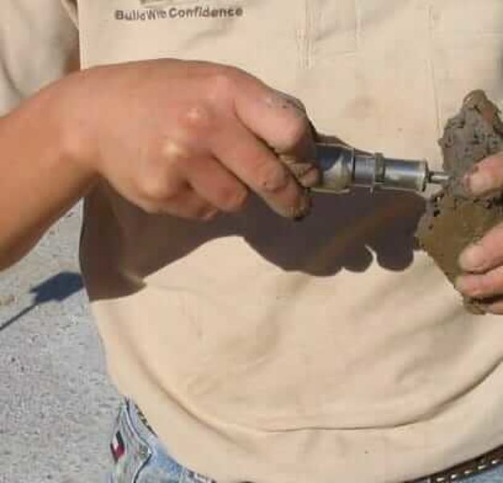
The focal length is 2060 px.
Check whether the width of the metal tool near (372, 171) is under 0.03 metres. yep
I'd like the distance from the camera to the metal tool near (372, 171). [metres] The depth is 1.049 metres.
